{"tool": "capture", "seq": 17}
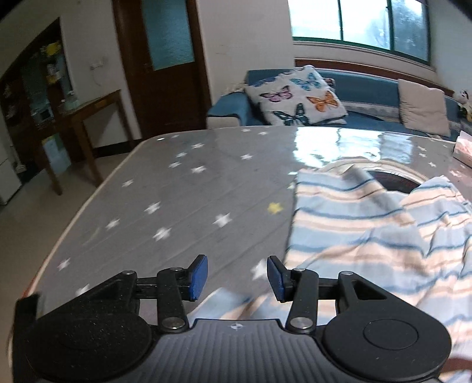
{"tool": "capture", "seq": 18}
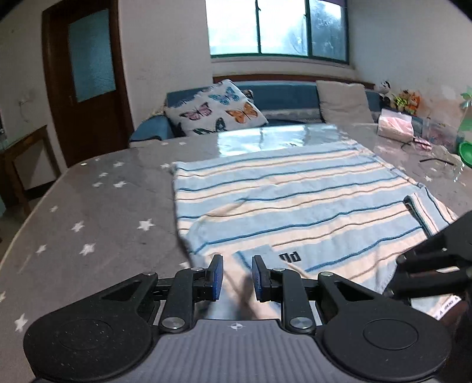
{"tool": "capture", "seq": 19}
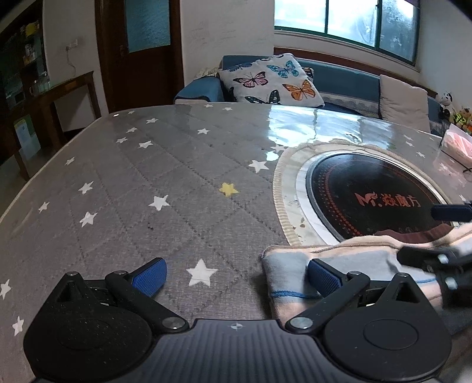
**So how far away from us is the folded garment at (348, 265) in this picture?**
Approximately 147 mm

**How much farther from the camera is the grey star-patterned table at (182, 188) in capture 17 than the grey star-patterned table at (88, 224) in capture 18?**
100 mm

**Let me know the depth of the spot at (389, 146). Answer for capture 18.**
Approximately 477 mm

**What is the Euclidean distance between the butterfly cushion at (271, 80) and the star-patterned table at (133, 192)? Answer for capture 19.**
Approximately 1365 mm

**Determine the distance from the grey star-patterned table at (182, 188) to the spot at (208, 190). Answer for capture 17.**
Approximately 52 mm

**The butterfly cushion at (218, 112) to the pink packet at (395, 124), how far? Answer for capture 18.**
Approximately 1190 mm

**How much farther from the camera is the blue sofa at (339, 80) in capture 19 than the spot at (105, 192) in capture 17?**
1043 mm

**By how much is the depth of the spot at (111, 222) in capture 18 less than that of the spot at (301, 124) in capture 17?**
1058 mm

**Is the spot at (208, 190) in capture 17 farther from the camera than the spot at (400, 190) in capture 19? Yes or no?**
Yes

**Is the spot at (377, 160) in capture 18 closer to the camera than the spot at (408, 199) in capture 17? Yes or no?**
No

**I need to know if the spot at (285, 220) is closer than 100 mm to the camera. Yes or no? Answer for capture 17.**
No

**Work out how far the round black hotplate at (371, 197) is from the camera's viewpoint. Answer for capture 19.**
Approximately 239 mm

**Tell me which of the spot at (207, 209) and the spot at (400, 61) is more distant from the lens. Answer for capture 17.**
The spot at (400, 61)

